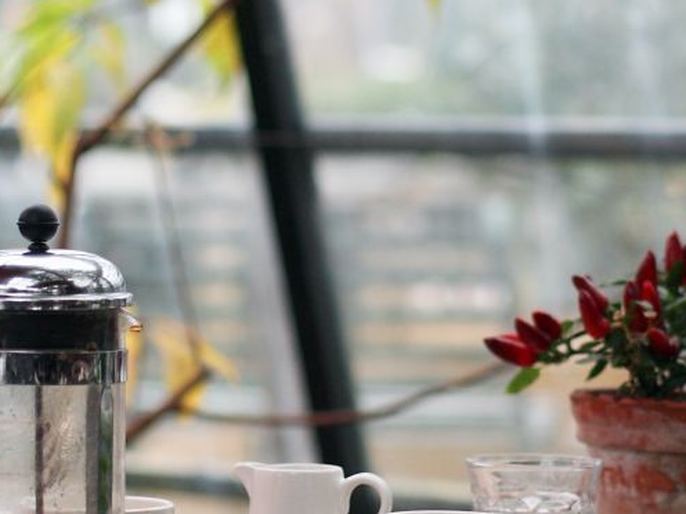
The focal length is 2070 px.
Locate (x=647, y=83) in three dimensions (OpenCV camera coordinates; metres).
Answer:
(0.44, -0.25, 2.97)

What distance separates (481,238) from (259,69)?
0.44 metres

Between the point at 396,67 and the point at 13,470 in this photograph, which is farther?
the point at 396,67

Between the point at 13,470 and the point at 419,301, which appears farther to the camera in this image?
the point at 419,301

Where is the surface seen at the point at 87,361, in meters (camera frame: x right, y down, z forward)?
(-0.17, 0.07, 1.42)

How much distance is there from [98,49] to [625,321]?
4.82ft

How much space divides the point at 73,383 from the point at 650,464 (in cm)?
48

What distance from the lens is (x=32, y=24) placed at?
2.97 meters

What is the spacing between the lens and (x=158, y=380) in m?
3.51

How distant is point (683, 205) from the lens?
9.67 feet

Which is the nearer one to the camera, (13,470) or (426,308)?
(13,470)

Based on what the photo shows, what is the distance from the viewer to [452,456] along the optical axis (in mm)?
3223

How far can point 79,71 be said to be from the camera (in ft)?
10.3

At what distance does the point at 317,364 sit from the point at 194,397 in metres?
0.23

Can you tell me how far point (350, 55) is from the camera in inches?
127

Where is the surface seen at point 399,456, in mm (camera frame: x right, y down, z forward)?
(89, 316, 3274)

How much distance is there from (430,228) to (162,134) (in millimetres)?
439

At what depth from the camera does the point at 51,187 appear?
11.0 feet

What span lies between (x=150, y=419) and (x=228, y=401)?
551 millimetres

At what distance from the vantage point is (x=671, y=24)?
2941 mm

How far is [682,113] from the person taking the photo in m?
2.95
